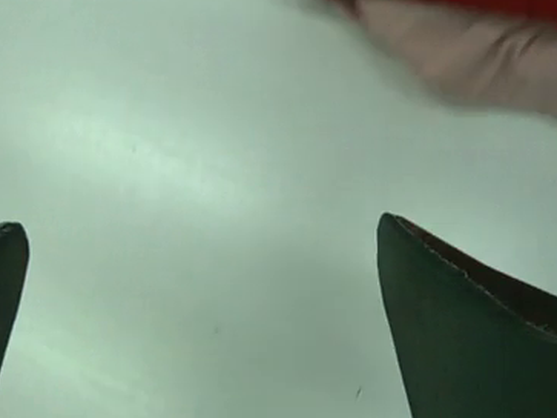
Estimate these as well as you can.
1. Range to the point at (95, 246), in cm?
40.1 cm
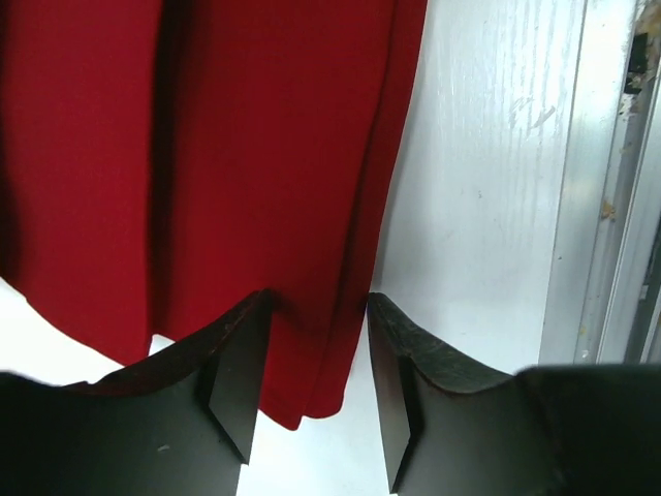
2. Range to the point at (429, 362), in cm?
8.1 cm
